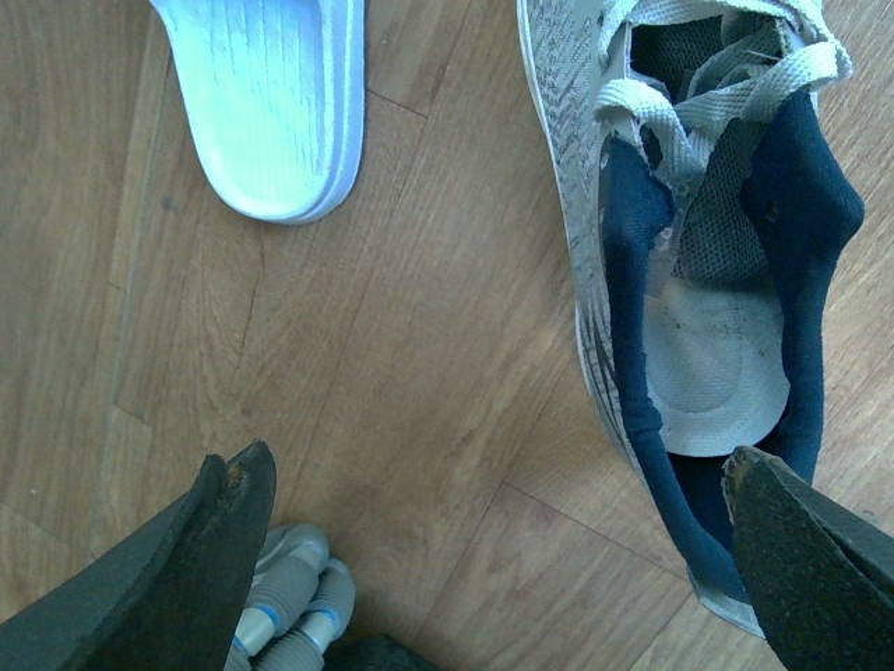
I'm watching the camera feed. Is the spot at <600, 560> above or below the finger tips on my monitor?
Below.
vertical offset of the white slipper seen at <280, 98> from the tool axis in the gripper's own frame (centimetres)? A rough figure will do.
4cm up.
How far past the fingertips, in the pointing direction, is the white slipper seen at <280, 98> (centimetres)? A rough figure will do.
About 19cm.
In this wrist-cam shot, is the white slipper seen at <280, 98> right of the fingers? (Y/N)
N
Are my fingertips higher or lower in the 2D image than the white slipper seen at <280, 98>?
Lower.
